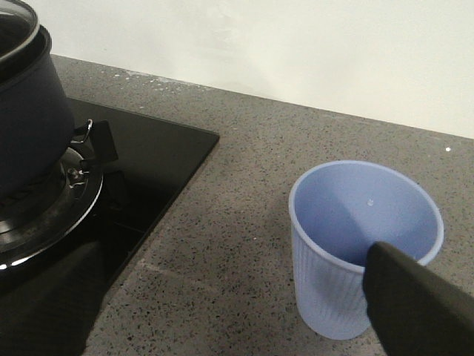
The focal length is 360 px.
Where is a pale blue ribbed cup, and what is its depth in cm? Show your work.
Location: (355, 222)
Opposite edges: (295, 292), (405, 176)
Size in pixels = sqrt((405 - 295)^2 + (292 - 176)^2) = 160 px
Physical size ≈ 10.2 cm
Distance from the camera = focal length * physical size / size in pixels = 360 * 10.2 / 160 = 22.9 cm
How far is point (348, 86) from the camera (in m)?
0.44
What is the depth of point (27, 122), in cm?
25.7
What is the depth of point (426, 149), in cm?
39.8
